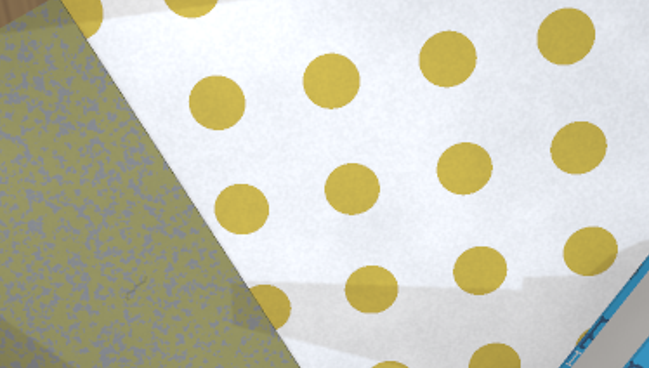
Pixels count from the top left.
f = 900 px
The distance between the camera and the surface at x=316, y=61 comes out to 16 cm.
The z-distance from the camera to the surface at x=106, y=103 is 17 cm.
A straight line from the surface at x=273, y=157 to the surface at x=550, y=363 would be 7 cm long.
Measured in 3D, the distance from the surface at x=236, y=111 to the surface at x=544, y=365 is 8 cm.
The distance from the camera to the surface at x=236, y=111 is 17 cm.
From the lens, the surface at x=550, y=363 is about 19 cm away.
